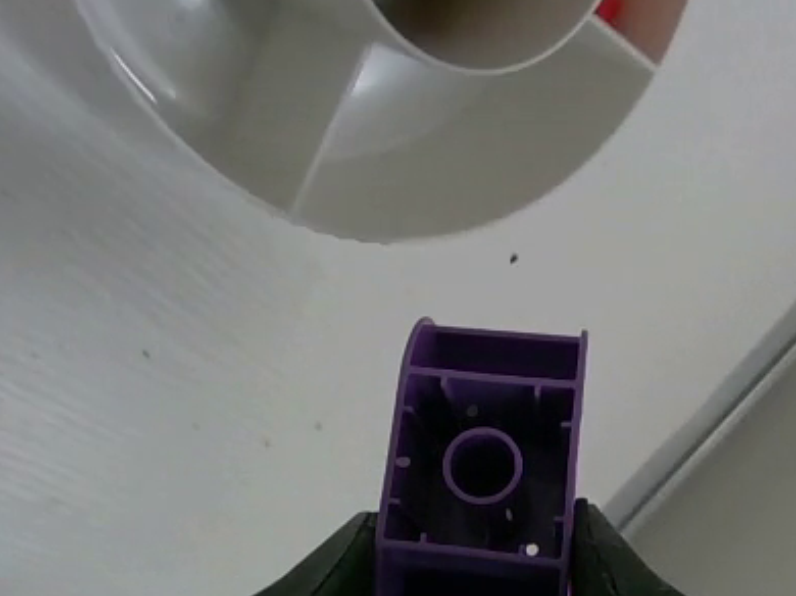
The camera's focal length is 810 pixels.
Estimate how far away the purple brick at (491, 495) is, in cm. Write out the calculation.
Actual span ~ 3.2 cm
Edge pixels: (384, 484), (571, 504)
Span in the image = sqrt((571 - 384)**2 + (504 - 484)**2) = 188 px
Distance = focal length * actual span / span in the image = 810 * 3.2 / 188 = 13.8 cm
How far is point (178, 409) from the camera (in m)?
0.295
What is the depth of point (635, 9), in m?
0.214
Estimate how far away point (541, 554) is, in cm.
13.8
